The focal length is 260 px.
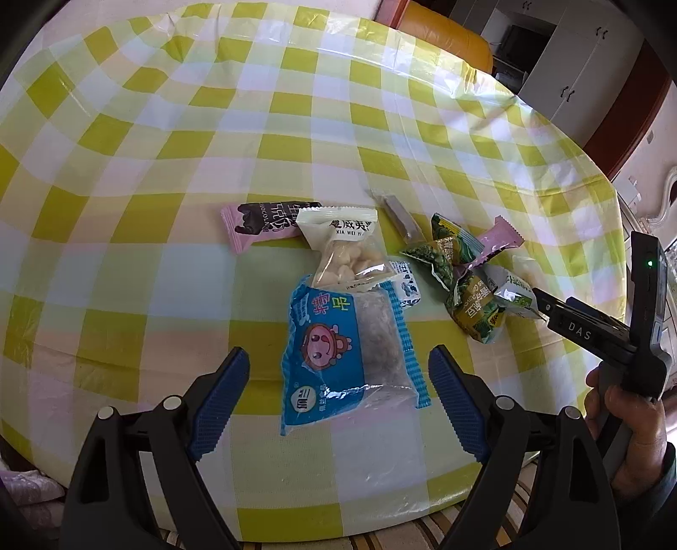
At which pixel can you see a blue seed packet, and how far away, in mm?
(339, 347), 112 mm

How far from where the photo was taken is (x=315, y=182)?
0.231 m

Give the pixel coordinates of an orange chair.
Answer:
[444, 42]

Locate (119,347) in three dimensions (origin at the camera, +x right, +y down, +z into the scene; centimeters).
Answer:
(-13.6, 4.1, 11.5)

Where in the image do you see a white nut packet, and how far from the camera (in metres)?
(344, 249), 0.160 metres

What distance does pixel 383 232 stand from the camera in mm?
219

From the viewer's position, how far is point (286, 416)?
0.315ft

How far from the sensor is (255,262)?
0.171 m

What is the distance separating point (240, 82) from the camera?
0.912ft

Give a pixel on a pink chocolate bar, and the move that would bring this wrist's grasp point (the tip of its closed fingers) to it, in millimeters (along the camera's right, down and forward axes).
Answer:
[262,224], offset (-49, -72, 30)

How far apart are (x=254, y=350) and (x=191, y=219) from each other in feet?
0.377

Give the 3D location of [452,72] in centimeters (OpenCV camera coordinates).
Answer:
(22.9, -42.5, 36.3)

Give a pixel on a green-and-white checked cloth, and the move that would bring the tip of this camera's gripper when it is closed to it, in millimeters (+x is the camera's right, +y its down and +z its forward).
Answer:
(169,140), offset (-191, -193, 84)

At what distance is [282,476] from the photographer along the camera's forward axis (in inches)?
4.29

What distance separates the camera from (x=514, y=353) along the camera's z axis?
0.191m

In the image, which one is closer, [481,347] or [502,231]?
[481,347]

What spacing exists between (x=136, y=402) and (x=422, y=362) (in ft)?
0.605

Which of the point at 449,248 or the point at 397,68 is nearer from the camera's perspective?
the point at 449,248

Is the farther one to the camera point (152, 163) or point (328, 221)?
point (152, 163)

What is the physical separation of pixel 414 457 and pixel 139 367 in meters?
0.175

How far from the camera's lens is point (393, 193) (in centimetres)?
25.3
